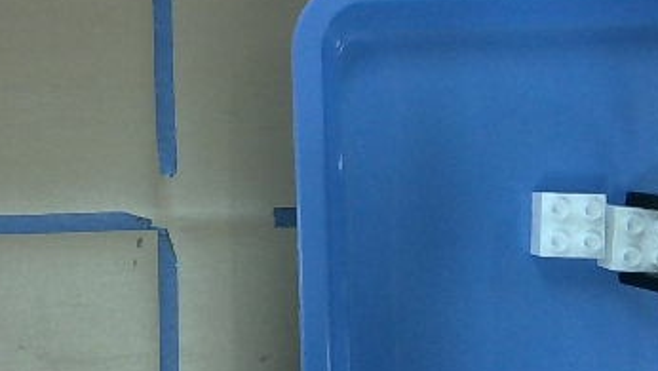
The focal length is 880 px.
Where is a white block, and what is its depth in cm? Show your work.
Pixel: (567, 217)
Edges: (533, 223), (603, 226)
Size in pixels = sqrt((603 - 533)^2 + (226 - 223)^2) = 70 px
Actual size: about 3.5 cm
Distance = focal length * actual size / size in pixels = 880 * 3.5 / 70 = 44.0 cm
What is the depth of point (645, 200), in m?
0.437
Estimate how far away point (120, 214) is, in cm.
46.5
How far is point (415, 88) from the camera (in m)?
0.460
